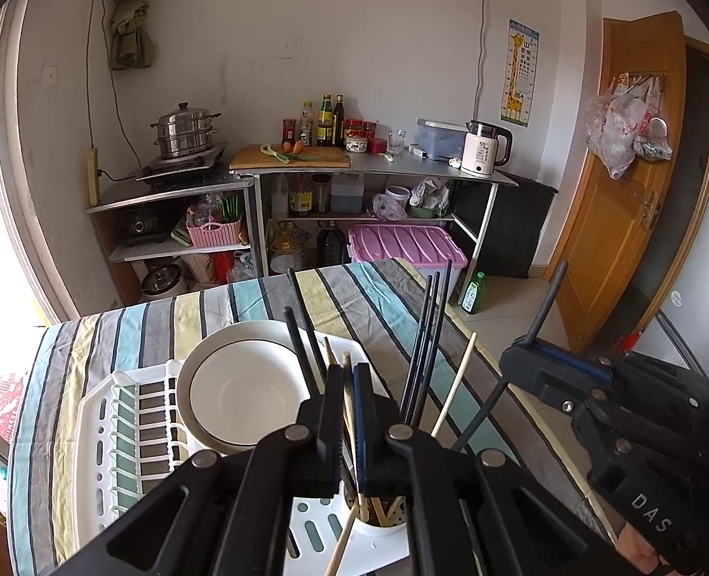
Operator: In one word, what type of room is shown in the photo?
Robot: Kitchen
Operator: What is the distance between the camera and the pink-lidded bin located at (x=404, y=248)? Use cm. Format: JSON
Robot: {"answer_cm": 137.9}
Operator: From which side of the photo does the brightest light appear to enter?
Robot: The left side
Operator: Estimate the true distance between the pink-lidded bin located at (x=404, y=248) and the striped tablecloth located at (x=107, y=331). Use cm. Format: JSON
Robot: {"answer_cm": 122.5}
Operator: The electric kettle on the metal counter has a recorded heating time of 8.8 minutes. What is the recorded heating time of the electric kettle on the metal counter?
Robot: 8.8 minutes
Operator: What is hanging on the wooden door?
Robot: Plastic bags
